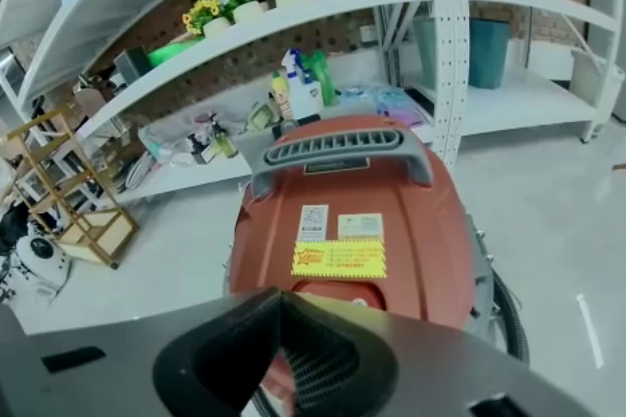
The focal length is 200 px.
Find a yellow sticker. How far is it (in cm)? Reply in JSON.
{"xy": [339, 259], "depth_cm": 13.0}
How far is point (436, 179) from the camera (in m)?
0.142
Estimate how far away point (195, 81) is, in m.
1.151
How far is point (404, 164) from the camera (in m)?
0.154
